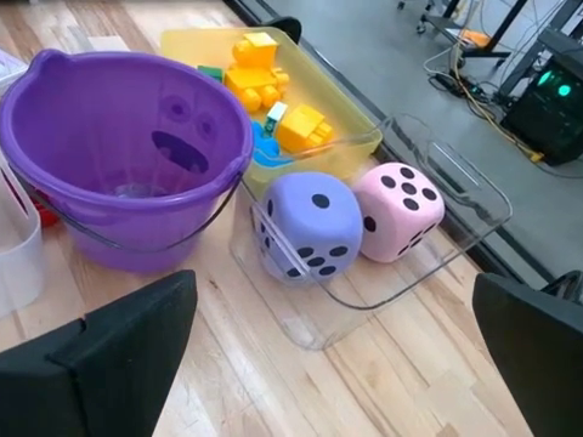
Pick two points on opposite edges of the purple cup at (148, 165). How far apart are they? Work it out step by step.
Physical size: about 16.5 cm
Edge pixels: (25, 72), (216, 217)
Size in pixels = sqrt((216 - 25)^2 + (217 - 72)^2) = 240 px
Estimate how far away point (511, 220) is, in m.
2.055
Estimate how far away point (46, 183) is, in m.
0.226
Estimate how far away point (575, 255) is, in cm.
202.4
